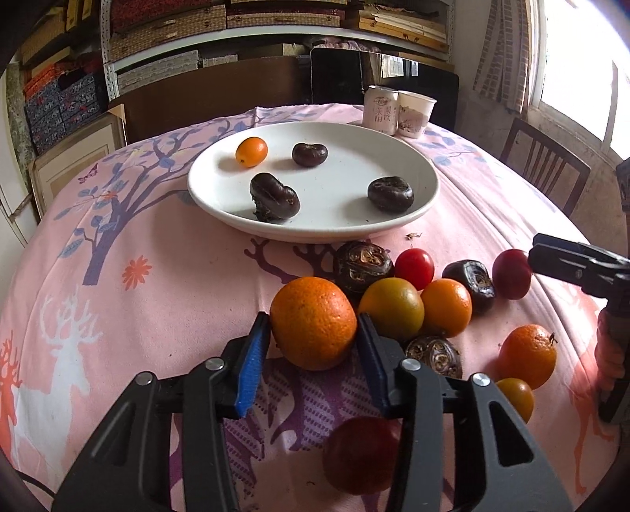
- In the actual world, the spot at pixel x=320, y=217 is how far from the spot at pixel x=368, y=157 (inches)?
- My estimate is 6.0in.
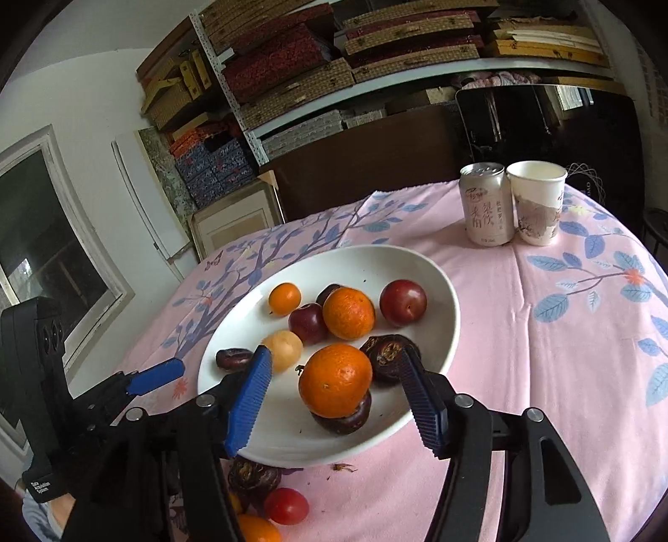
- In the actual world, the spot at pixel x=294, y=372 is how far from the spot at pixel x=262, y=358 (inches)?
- My estimate is 5.2in.
